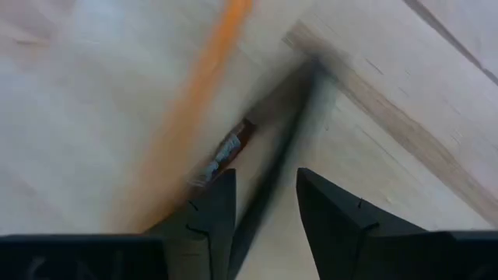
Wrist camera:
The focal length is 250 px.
To carry something from the orange pencil at pixel 194,101 over to the dark pen at pixel 271,175, which direction in the camera image does the arm travel, right or left?
a: left b: right
b

Seen from the camera, does reaching the orange pencil at pixel 194,101 from its left put the hand between the dark pen at pixel 271,175 and the orange pencil at pixel 194,101?
a: yes b: no
b

